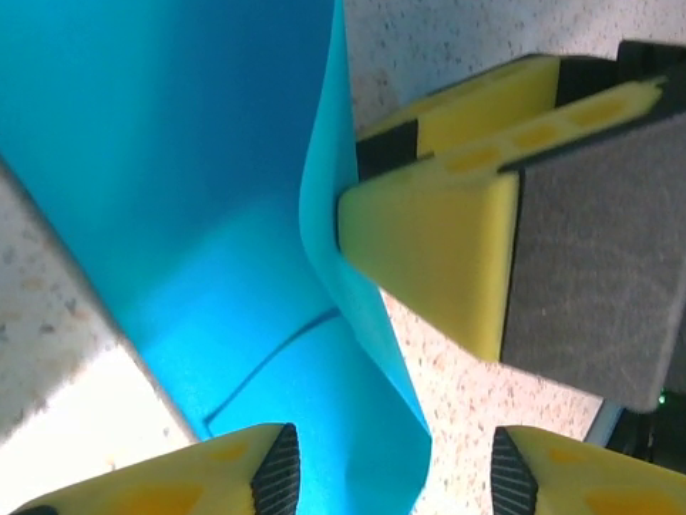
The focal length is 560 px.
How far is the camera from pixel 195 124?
0.380ft

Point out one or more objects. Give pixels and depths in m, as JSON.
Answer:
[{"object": "paper", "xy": [147, 123], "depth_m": 0.109}]

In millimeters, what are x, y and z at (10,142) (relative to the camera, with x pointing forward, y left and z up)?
(94, 54, 19)

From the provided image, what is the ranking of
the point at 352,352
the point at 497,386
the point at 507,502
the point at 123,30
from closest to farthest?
1. the point at 507,502
2. the point at 123,30
3. the point at 352,352
4. the point at 497,386

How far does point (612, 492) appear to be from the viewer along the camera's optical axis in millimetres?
66

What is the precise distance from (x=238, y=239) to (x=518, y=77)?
81mm

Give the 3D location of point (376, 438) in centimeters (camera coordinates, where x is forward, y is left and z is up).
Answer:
(16.5, -1.0, -5.4)

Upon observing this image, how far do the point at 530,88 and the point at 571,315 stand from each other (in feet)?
0.231

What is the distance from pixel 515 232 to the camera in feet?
0.290

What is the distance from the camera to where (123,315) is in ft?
0.364

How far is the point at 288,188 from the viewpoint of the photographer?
0.441 feet

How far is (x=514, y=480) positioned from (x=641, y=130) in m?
0.056

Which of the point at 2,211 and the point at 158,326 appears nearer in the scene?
the point at 2,211

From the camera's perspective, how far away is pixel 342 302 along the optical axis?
12.7 centimetres

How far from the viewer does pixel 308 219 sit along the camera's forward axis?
0.111m

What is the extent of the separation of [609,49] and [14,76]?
27.6 centimetres

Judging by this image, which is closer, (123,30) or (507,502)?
(507,502)

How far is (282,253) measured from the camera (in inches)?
5.36
